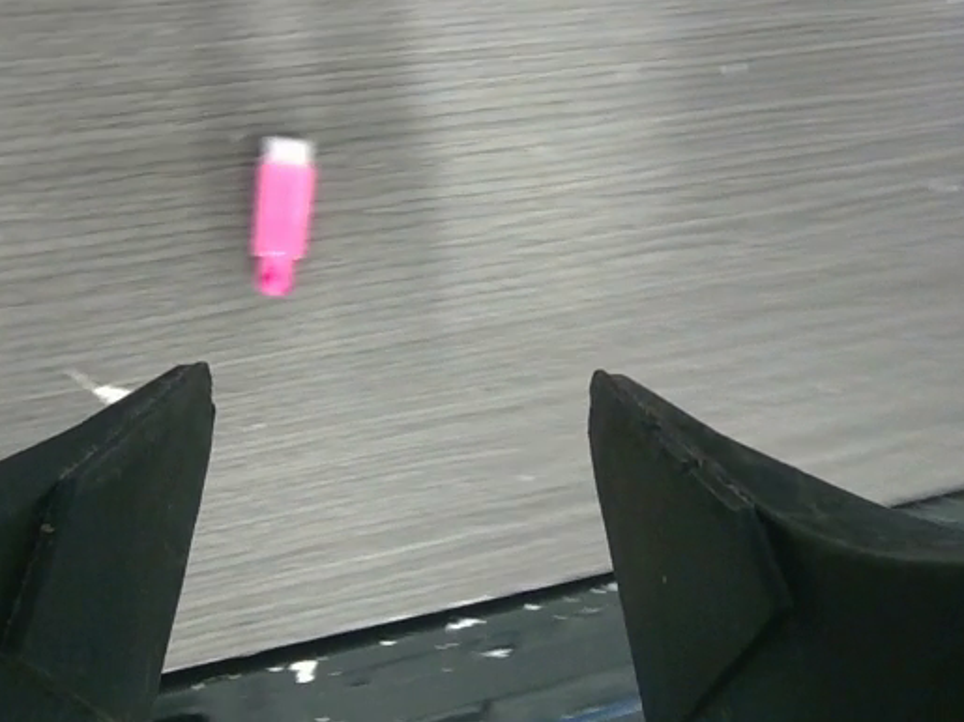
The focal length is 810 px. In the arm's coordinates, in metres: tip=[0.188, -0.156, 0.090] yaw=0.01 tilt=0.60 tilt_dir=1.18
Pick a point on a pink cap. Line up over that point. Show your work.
Pink cap: at (281, 210)
Where the gripper would land: (326, 265)
Gap right in the image ≈ -0.013 m
Gap up in the image ≈ 0.018 m
Image right, in the arm's axes = (cos(yaw), sin(yaw)) = (cos(0.01), sin(0.01)) = (1.000, 0.010)
Image up, in the arm's axes = (-sin(yaw), cos(yaw)) = (-0.010, 1.000)
Move = gap right * image right + gap up * image up = -0.013 * (1.000, 0.010) + 0.018 * (-0.010, 1.000) = (-0.013, 0.018) m
Goal = tip + move = (0.188, -0.156) + (-0.013, 0.018) = (0.175, -0.138) m
Distance to move = sqrt((-0.013)^2 + 0.018^2) = 0.022 m
Lined up already (within 0.02 m)? 0.022 >= 0.02, so no
